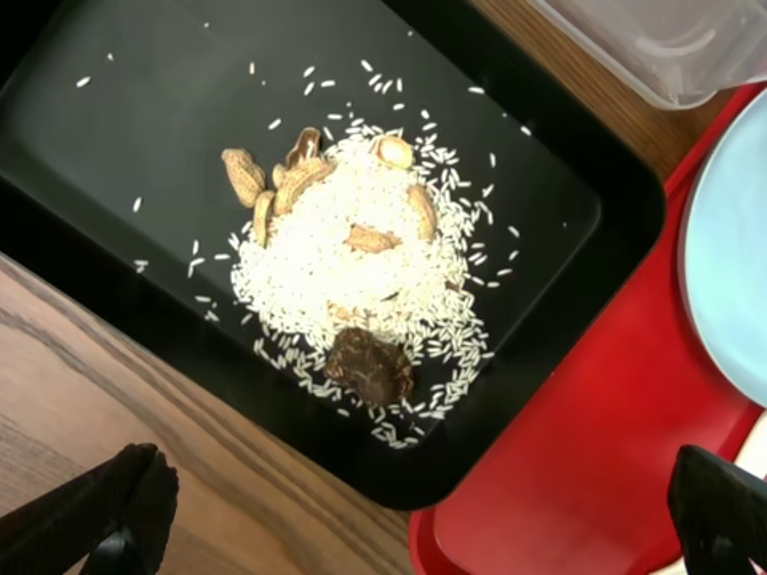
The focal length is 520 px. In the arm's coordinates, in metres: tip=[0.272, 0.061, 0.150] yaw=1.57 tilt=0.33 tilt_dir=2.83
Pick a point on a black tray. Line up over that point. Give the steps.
Black tray: pixel (35, 168)
Where the gripper would land: (387, 314)
Error right in the image ≈ -0.155 m
Error up in the image ≈ 0.067 m
Image right, in the arm's axes = (cos(yaw), sin(yaw)) = (cos(1.57), sin(1.57)) = (0.001, 1.000)
Image up, in the arm's axes = (-sin(yaw), cos(yaw)) = (-1.000, 0.001)
Move = error right × image right + error up × image up = -0.155 × (0.001, 1.000) + 0.067 × (-1.000, 0.001) = (-0.067, -0.155) m
Goal = tip + move = (0.272, 0.061) + (-0.067, -0.155) = (0.205, -0.094) m
Distance to move = √((-0.067)² + (-0.155)²) = 0.169 m
Lined up before moving (within 0.02 m)? 0.169 ≥ 0.02, so no
